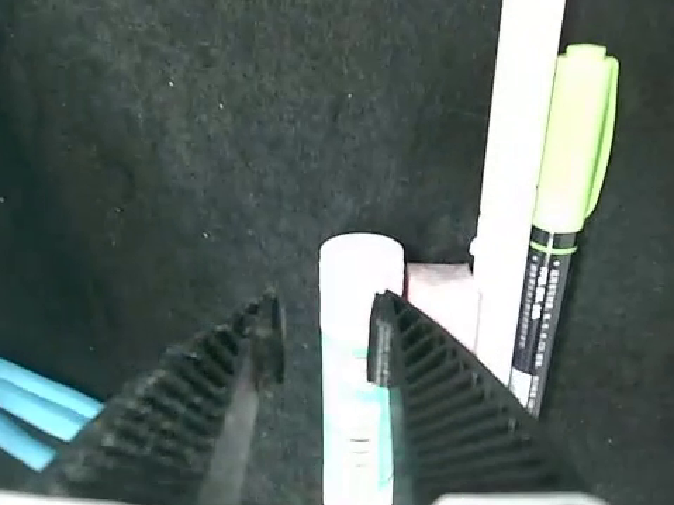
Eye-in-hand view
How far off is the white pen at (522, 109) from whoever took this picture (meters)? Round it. 0.14
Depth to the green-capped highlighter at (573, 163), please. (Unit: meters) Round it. 0.14
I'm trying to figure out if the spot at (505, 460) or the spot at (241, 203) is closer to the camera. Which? spot at (505, 460)
